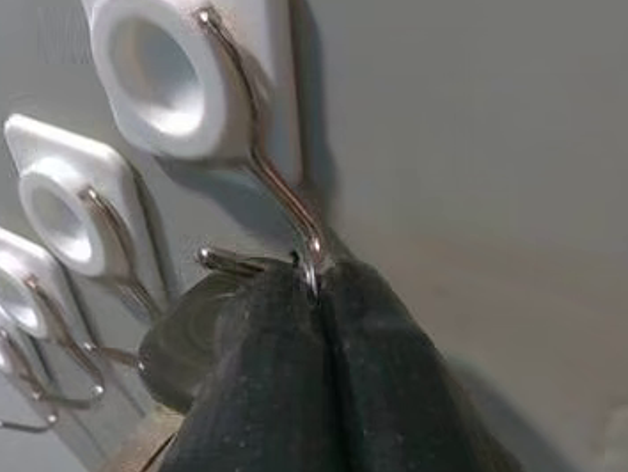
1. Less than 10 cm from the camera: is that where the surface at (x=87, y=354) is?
No.
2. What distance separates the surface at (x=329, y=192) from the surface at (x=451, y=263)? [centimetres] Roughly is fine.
The surface at (x=451, y=263) lies at a distance from the surface at (x=329, y=192) of about 2 cm.
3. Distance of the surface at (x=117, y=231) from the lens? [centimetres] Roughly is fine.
The surface at (x=117, y=231) sits 16 cm from the camera.
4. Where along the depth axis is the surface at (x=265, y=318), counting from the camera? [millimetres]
From the lens, the surface at (x=265, y=318) is about 83 mm away.
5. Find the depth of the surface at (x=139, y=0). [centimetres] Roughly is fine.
The z-distance from the camera to the surface at (x=139, y=0) is 11 cm.
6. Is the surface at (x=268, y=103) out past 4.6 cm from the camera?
Yes.
